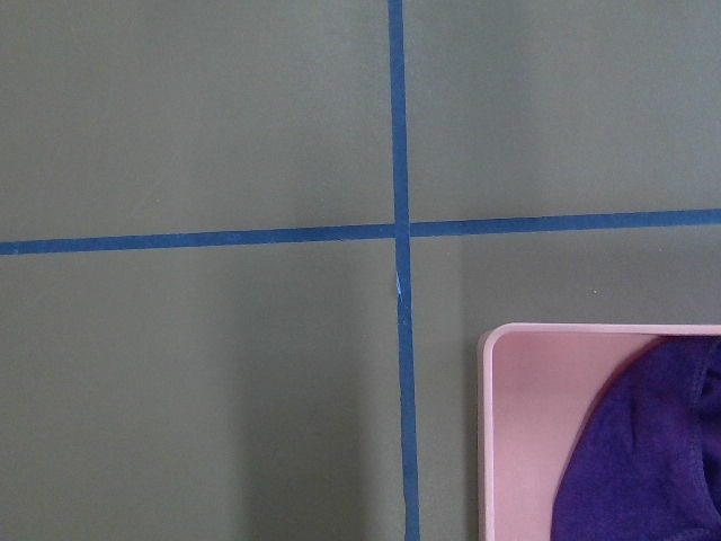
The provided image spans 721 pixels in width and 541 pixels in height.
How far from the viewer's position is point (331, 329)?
366 mm

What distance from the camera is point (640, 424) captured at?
0.329 metres

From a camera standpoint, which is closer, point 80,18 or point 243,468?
point 243,468

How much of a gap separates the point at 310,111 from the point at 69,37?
0.196 metres

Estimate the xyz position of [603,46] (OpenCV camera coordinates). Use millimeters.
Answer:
(167, -153, 356)

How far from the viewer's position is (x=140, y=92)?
385mm

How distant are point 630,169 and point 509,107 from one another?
91mm

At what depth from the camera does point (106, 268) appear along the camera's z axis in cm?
38.2

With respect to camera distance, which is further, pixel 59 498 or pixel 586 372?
pixel 59 498

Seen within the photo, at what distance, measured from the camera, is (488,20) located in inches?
14.34

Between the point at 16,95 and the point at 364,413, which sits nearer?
the point at 364,413

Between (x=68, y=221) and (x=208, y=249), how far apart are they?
11.1 centimetres

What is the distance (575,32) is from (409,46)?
0.375 ft

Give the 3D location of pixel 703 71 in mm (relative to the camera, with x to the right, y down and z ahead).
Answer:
(232, -133, 349)

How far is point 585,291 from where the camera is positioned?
352mm

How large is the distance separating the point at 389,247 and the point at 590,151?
15.2 centimetres

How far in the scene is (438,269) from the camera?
36.1cm

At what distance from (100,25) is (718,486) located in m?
0.528

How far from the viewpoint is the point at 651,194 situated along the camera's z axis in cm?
35.0

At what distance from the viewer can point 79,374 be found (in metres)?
0.381

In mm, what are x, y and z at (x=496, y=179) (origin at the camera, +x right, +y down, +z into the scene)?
(94, -61, 360)
